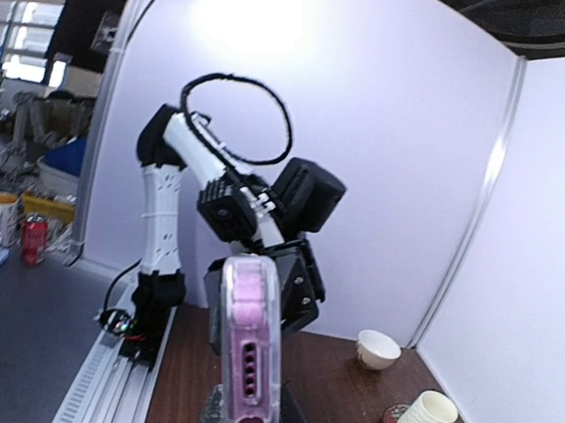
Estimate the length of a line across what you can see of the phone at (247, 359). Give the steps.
Physical size ≈ 1.1 cm
Endpoints: (222, 359), (280, 359)
Size in pixels = 280 - 222 = 58 px
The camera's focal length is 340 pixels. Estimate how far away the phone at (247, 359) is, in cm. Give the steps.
Distance from the camera = focal length * physical size / size in pixels = 340 * 1.1 / 58 = 6.4 cm
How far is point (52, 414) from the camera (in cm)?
37.4
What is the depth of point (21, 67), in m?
3.22
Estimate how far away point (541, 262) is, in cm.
57.3
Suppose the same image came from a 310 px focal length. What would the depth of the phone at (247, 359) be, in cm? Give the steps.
Distance from the camera = focal length * physical size / size in pixels = 310 * 1.1 / 58 = 5.9 cm
